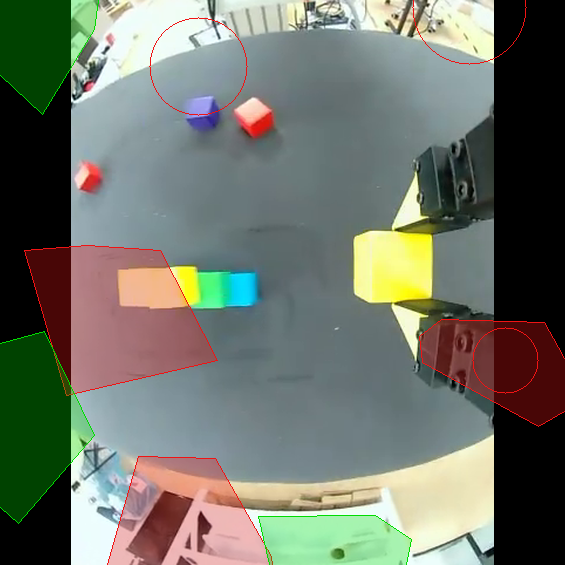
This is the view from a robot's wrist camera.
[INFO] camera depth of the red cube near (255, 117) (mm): 216
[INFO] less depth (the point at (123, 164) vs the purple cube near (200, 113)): purple cube near (200, 113)
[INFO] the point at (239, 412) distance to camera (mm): 270
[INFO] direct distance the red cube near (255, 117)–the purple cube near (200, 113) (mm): 69
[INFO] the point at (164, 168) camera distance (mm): 260
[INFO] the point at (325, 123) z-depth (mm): 238
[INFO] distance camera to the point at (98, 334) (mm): 287
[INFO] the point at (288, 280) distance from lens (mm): 254
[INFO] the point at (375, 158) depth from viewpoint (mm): 235
